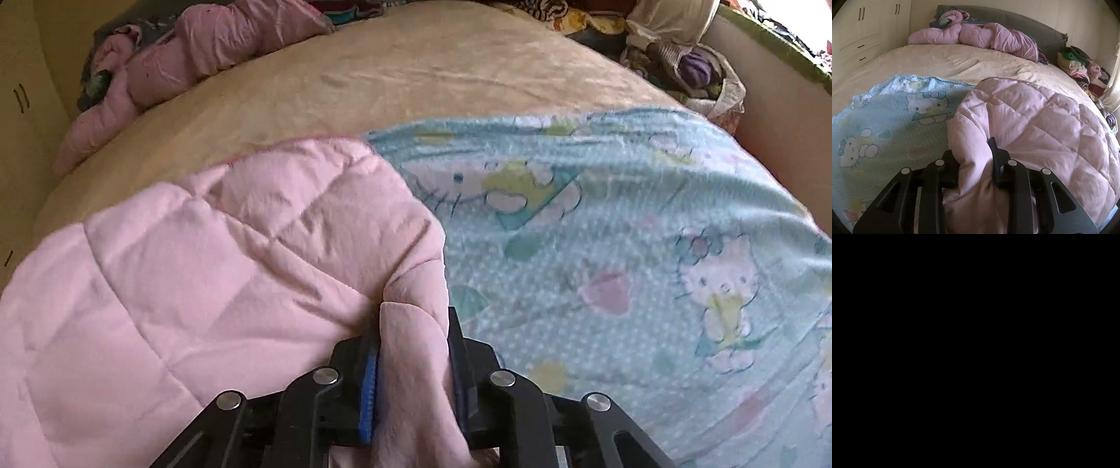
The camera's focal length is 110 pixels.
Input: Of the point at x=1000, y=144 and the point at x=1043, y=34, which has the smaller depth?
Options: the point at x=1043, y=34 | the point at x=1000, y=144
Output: the point at x=1000, y=144
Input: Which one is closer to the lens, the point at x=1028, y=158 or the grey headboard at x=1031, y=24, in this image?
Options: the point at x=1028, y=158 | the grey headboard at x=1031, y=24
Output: the point at x=1028, y=158
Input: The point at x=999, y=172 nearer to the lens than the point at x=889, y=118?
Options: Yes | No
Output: Yes
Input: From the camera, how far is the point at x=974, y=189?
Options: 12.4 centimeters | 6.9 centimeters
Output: 6.9 centimeters
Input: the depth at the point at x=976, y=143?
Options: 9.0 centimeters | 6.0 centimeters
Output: 9.0 centimeters
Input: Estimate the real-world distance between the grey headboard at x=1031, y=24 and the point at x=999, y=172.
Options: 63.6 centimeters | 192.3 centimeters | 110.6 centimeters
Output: 192.3 centimeters
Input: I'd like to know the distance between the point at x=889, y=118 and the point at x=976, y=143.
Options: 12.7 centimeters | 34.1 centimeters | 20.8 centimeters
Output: 20.8 centimeters
